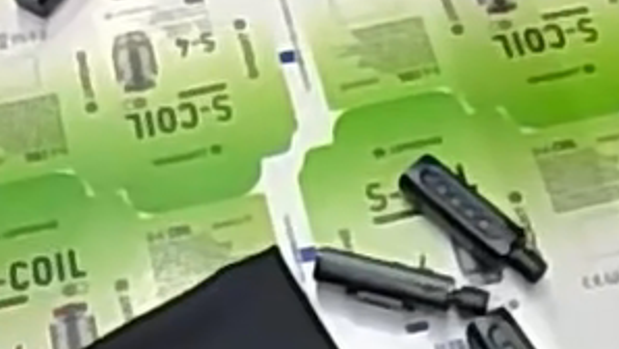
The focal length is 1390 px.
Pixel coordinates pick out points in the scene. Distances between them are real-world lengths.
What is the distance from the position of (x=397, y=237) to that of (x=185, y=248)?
0.071 metres

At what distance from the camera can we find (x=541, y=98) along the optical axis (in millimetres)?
494

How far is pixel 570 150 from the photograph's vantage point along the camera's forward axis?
482 millimetres

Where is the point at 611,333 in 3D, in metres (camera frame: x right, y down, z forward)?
(0.096, 0.051, 0.445)

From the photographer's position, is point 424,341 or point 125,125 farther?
point 125,125

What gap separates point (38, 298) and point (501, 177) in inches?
6.33

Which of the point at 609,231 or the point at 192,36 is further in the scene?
the point at 192,36

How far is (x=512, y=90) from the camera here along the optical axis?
49.6 cm

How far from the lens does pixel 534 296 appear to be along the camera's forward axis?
45.2cm

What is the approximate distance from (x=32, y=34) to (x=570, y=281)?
215 mm

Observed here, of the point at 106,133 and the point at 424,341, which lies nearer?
the point at 424,341

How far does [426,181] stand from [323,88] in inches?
2.40

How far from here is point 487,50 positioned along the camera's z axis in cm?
50.6

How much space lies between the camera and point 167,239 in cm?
46.8

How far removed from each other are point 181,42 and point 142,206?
69mm

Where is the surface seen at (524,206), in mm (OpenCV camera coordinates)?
(73, 11, 472)

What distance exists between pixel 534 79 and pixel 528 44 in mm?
15

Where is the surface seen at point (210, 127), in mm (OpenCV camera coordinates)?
(-35, -16, 490)

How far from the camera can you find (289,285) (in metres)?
0.448

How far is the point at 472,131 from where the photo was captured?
48.7 centimetres

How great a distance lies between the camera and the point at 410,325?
1.472ft
